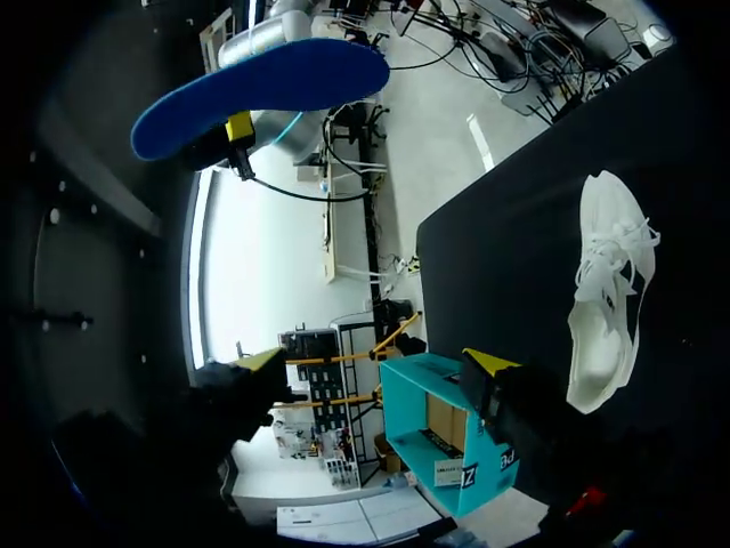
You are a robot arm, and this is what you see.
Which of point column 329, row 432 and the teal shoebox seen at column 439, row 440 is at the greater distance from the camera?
Point column 329, row 432
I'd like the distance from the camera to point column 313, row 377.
249 centimetres
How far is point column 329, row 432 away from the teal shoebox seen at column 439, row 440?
238 centimetres
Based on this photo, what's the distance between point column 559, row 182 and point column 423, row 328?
210 centimetres
